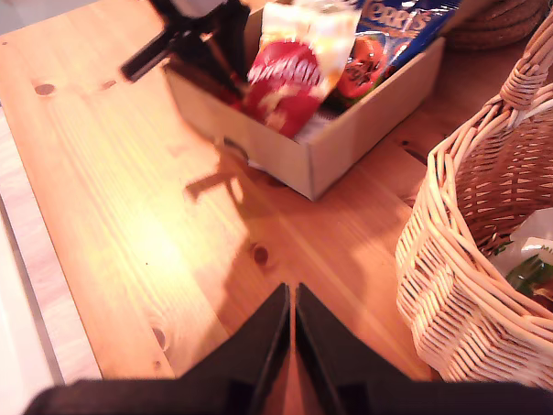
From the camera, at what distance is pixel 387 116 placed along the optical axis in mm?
399

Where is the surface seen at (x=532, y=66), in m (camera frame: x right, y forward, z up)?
(0.145, 0.232, 0.080)

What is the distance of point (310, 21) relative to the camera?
0.442 meters

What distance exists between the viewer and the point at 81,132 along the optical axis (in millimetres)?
483

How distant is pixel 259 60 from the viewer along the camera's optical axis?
41.4 cm

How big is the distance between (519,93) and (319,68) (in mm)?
201

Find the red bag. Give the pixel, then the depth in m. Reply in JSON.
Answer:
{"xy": [284, 79], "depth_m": 0.398}

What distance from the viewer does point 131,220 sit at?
1.275ft

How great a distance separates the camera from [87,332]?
32.2 cm

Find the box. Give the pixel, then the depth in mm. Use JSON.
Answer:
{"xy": [352, 138], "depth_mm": 369}

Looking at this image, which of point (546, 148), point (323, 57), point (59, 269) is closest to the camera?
point (546, 148)

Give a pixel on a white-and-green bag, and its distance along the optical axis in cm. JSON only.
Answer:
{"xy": [540, 267], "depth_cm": 24.6}

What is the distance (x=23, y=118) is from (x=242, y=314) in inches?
15.45

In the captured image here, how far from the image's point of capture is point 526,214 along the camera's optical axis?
1.072ft

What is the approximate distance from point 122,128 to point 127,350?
267 millimetres

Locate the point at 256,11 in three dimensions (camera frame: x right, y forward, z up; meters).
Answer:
(-0.022, 0.477, 0.224)

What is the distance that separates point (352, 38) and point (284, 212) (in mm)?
192

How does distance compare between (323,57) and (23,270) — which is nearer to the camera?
(23,270)

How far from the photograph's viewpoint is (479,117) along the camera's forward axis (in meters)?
0.251

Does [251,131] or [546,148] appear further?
[251,131]

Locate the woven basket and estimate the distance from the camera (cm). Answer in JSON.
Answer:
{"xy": [462, 262], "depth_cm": 19.4}
